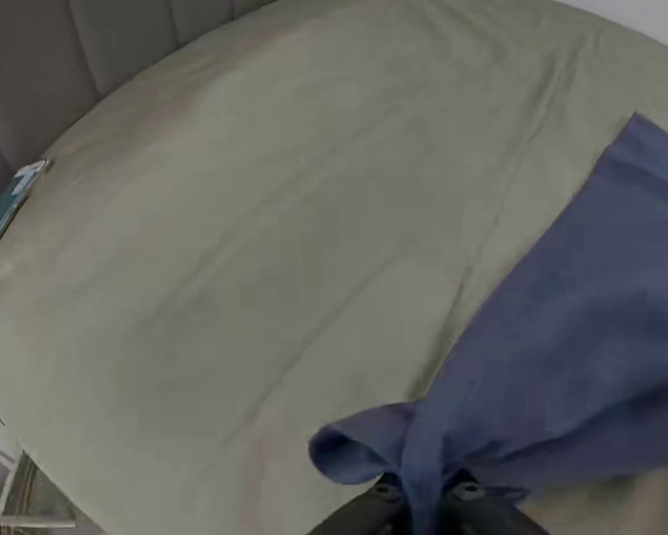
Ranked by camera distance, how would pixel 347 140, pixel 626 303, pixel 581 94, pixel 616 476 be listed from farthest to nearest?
pixel 581 94 > pixel 347 140 > pixel 626 303 > pixel 616 476

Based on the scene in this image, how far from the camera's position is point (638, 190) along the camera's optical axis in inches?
8.15

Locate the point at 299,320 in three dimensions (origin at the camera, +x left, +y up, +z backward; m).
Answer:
(0.016, -0.024, -0.167)

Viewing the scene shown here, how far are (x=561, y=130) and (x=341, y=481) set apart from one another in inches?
11.79

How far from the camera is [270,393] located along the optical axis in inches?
5.74

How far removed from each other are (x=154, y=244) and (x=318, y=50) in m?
0.306

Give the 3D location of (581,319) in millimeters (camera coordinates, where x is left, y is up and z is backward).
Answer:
(-121, -23, -149)

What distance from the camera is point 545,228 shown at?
18.4 cm

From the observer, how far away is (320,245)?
7.62 inches

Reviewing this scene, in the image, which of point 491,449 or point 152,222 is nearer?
point 491,449

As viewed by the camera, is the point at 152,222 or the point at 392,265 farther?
the point at 152,222

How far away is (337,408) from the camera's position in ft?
0.450

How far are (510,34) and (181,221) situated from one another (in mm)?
496

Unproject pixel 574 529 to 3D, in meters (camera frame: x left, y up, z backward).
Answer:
(-0.090, -0.103, -0.094)

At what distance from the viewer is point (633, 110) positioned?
28.2 cm

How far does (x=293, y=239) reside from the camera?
0.199 metres

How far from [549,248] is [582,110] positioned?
208mm

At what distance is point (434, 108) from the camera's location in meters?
0.275

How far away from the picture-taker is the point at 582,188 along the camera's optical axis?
0.205 meters

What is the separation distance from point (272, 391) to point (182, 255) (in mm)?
103

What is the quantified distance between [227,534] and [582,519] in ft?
0.468

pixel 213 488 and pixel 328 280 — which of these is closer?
pixel 213 488

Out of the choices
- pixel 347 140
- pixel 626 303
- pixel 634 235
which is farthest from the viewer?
pixel 347 140
